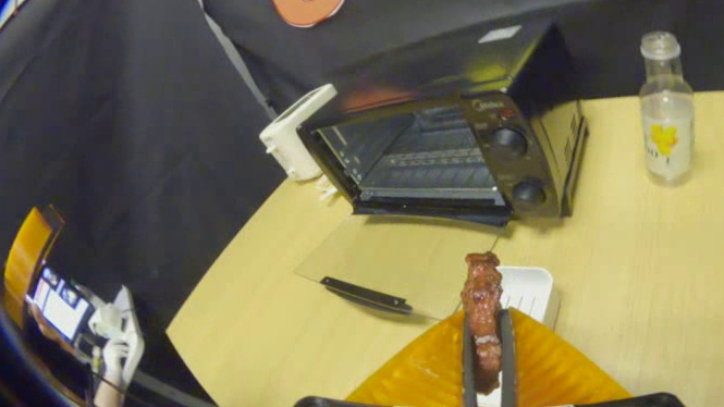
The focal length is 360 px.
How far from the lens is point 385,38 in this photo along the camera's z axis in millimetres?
697

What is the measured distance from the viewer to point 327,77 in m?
0.854

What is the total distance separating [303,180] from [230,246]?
11.29 inches

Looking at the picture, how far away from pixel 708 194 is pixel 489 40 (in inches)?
13.88

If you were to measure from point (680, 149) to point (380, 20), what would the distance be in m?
0.656

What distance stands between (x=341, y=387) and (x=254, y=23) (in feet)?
3.125

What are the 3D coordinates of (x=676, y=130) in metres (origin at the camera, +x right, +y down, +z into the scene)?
(0.299, -0.080, 0.228)

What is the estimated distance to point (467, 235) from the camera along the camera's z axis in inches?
16.68

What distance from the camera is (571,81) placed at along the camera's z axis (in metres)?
0.385

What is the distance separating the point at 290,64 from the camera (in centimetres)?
88.7

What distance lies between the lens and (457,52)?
1.314ft

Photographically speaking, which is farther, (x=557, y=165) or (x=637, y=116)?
(x=637, y=116)

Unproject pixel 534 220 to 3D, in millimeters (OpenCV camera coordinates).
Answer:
(202, 25, 377)

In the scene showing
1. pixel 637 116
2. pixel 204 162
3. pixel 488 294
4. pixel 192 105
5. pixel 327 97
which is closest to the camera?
pixel 488 294

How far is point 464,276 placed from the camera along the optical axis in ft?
1.233

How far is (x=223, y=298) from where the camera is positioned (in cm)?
69.5

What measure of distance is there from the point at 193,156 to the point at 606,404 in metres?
1.324

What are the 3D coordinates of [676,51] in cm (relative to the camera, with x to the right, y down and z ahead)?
(26.9, -15.8, 18.7)

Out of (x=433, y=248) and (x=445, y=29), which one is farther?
(x=445, y=29)

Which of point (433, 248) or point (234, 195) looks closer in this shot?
point (433, 248)

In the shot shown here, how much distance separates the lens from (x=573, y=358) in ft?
0.285

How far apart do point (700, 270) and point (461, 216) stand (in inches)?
11.19

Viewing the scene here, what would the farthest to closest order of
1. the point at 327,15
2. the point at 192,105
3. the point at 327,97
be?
the point at 192,105
the point at 327,97
the point at 327,15
